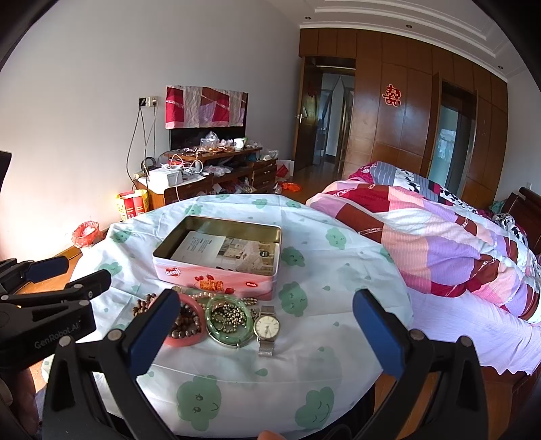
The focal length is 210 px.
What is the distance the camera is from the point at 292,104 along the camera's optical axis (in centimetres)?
275.9

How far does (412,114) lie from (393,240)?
106.28 inches

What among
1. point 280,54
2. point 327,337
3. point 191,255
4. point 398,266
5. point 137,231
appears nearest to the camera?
point 327,337

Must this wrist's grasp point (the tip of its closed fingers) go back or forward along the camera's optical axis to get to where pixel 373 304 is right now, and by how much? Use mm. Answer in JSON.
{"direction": "back", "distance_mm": 42}

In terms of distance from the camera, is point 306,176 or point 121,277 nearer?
point 121,277

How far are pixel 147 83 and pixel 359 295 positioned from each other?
1802 mm

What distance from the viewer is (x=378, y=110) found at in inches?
87.95

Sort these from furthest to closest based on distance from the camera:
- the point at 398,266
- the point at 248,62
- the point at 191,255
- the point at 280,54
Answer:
the point at 280,54 > the point at 248,62 > the point at 398,266 > the point at 191,255

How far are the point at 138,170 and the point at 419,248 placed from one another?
1.79 metres

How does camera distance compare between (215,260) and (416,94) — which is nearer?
(215,260)

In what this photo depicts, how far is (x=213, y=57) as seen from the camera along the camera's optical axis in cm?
141.8

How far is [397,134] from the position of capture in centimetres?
223.3

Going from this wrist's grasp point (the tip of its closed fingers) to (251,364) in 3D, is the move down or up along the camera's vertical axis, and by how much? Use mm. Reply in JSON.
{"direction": "down", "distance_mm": 112}

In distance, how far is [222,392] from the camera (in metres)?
0.16

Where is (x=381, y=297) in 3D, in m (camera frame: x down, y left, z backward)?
(0.109, -0.191, -0.285)

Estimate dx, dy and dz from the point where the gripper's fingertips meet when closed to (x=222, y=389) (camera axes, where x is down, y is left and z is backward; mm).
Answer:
(124, 43, -33)

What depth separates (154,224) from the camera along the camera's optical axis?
1.430 feet

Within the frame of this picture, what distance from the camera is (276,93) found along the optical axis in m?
2.36

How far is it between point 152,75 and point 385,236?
5.957 feet

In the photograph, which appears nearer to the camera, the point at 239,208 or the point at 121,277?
the point at 121,277

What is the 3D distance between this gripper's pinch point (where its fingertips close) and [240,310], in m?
0.15

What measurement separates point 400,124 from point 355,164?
0.98 m

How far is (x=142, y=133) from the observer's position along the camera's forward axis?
1.28 metres

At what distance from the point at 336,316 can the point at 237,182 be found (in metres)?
1.78

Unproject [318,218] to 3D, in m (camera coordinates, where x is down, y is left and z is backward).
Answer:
(-0.030, -0.139, -0.515)

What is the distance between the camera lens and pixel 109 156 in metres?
1.13

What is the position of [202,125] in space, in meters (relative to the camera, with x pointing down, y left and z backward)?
(-0.889, 0.523, -1.545)
